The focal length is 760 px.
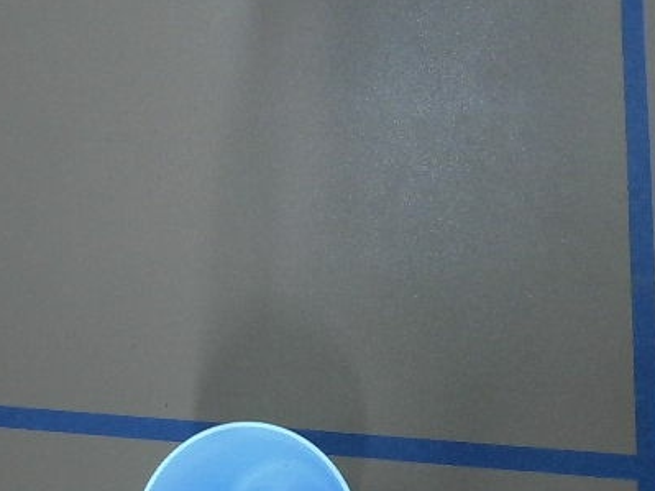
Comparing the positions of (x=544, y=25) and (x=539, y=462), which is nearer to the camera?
(x=539, y=462)

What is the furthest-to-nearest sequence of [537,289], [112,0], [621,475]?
[112,0], [537,289], [621,475]

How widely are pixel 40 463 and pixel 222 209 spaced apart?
5.77 inches

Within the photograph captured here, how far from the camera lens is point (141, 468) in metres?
0.337

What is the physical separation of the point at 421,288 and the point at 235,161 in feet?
0.360

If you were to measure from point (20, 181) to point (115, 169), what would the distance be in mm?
52

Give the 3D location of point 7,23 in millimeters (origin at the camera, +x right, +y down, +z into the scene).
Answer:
(-177, -123, 410)

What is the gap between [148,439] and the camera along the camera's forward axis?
0.340 meters

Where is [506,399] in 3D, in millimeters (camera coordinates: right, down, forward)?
(76, 66, 329)

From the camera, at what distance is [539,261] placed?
344 mm

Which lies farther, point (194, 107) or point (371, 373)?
point (194, 107)

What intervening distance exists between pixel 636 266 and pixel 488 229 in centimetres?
6.4

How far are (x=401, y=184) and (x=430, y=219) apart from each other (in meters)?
0.022

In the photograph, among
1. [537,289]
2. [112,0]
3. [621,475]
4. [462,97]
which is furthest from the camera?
[112,0]

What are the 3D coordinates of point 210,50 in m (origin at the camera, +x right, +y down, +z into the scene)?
(-0.060, -0.101, 0.391)

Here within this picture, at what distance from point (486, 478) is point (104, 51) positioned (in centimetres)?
28.4

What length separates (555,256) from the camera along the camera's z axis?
34.4 cm

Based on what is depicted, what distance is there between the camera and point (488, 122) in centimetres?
36.4

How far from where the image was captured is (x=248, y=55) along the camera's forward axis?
0.388 metres

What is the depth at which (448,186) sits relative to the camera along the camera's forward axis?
0.358m

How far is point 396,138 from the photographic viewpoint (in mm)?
367

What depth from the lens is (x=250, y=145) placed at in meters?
0.374

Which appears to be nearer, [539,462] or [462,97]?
[539,462]
